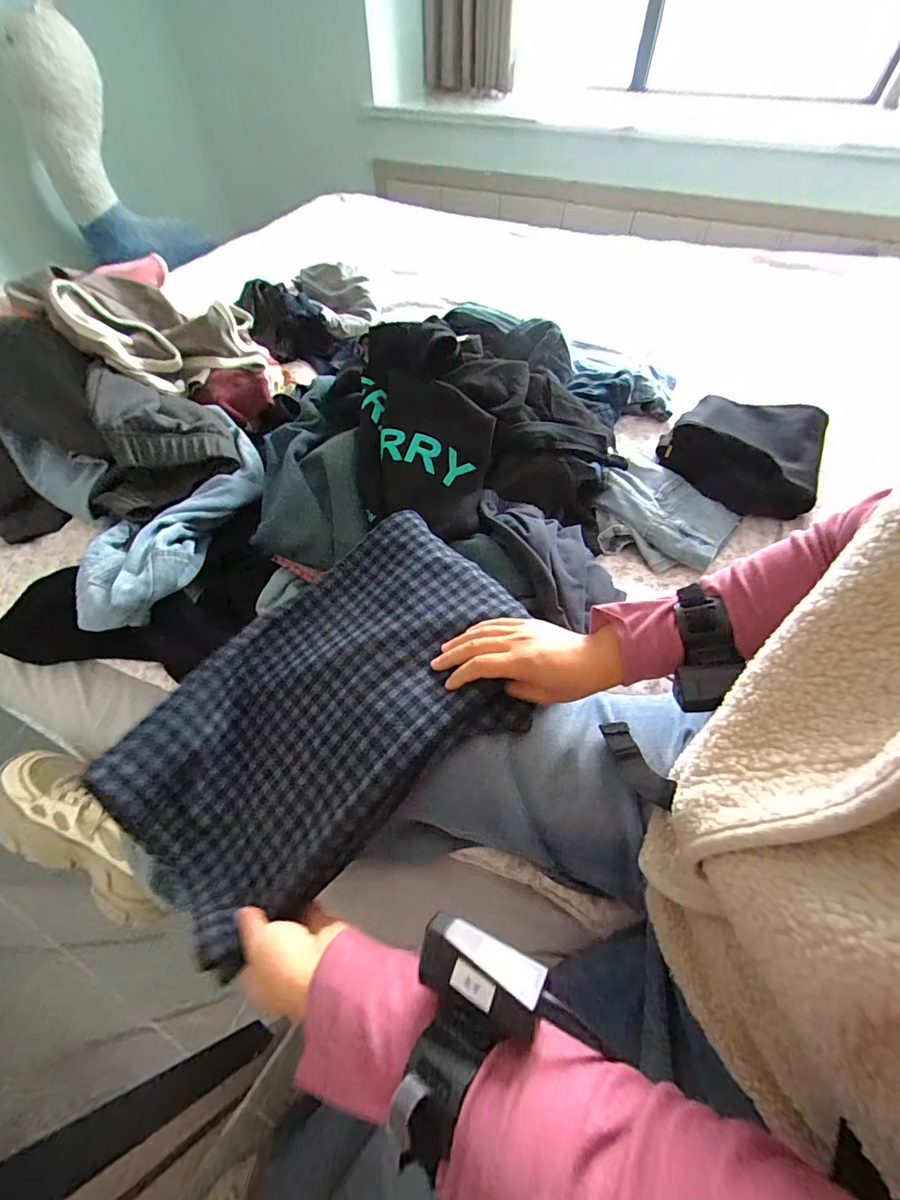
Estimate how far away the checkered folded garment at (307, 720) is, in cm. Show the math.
Edge pixels: (151, 885), (502, 586)
True size ≈ 46.1 cm
Size in the image = √((502 − 151)² + (885 − 586)²) = 461 px
Focal length ≈ 440 px
Distance = focal length × true size / size in the image = 440 × 46.1 / 461 = 44.0 cm
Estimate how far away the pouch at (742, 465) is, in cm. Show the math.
Edge pixels: (656, 455), (822, 455)
True size ≈ 28.6 cm
Size in the image = 822 − 656 = 166 px
Distance = focal length × true size / size in the image = 440 × 28.6 / 166 = 75.8 cm
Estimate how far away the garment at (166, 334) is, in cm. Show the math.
Edge pixels: (45, 310), (268, 365)
True size ≈ 39.3 cm
Size in the image = √((268 − 45)² + (365 − 310)²) = 230 px
Distance = focal length × true size / size in the image = 440 × 39.3 / 230 = 75.2 cm
